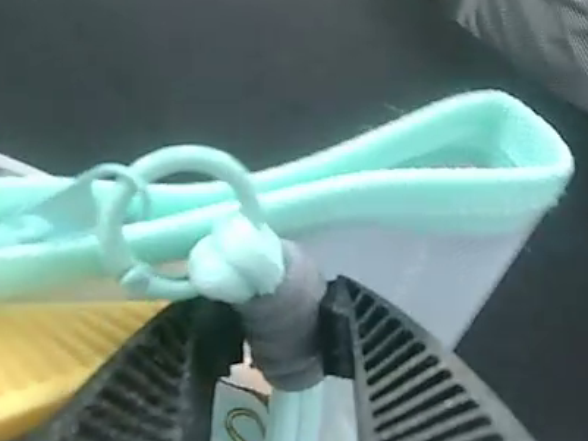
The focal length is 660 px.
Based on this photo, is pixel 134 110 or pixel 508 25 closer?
pixel 134 110

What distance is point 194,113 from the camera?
0.435m

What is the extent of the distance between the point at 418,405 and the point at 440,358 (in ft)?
0.035

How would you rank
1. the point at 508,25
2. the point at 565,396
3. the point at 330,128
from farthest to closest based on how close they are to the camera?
the point at 508,25
the point at 330,128
the point at 565,396

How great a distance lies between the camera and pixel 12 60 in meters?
0.438

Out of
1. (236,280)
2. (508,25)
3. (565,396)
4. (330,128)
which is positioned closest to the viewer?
(236,280)

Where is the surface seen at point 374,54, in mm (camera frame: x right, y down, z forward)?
(63, -130, 516)

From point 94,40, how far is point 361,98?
0.190m

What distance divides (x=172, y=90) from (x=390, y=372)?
0.378 metres

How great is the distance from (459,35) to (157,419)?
0.524 meters

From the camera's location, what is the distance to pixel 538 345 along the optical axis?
14.29 inches

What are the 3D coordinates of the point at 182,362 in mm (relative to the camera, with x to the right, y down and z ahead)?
(-17, 22, 105)

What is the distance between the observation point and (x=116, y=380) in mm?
97

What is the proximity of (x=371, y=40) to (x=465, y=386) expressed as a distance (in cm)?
46.6

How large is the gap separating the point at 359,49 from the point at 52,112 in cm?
23.4

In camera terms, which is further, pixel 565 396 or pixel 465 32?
pixel 465 32

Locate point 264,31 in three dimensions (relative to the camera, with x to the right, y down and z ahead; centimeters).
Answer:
(-2.2, -14.5, 50.8)

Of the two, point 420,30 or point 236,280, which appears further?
point 420,30

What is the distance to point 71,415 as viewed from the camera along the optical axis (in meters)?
0.089

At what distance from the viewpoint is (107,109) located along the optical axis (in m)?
0.425

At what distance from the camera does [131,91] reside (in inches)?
17.27

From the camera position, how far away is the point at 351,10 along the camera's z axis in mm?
550

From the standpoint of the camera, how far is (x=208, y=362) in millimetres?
110
